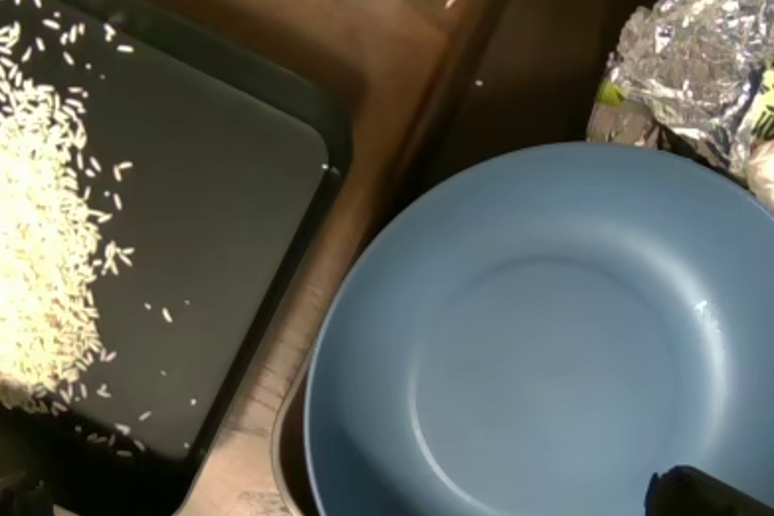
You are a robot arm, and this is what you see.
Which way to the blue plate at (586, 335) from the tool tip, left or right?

Right, I think.

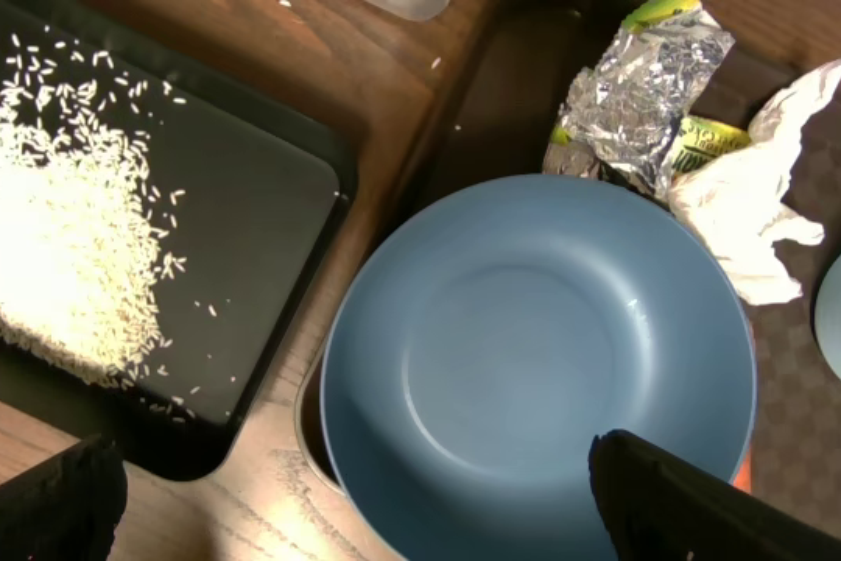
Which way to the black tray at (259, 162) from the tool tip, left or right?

Left, I think.

